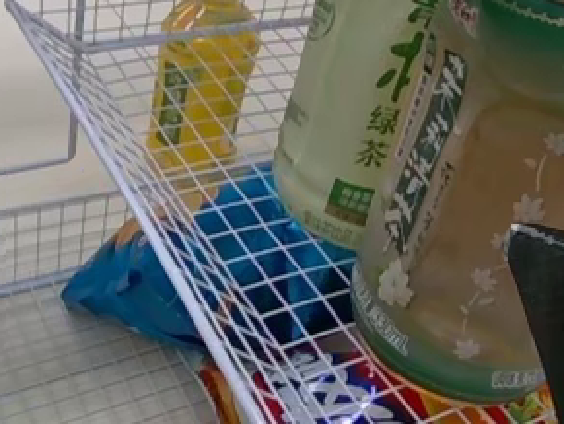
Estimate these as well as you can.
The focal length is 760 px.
> Relative to the point at (489, 316), how far back does the point at (30, 399) sit (cm)? No need to be exact.
approx. 15 cm
> Distance of the point at (491, 104) from camera < 10 cm? Write 1 for yes and 0 for no.
0
> Distance of the point at (498, 310) from the lens (cm)? No need to be exact.
approx. 19 cm
> What depth would a depth sensor at the camera report for the point at (479, 115) (cm)? No need to be exact.
approx. 17 cm
> How far does the camera sit from the point at (4, 302) (cm)? No need to be exact.
approx. 38 cm
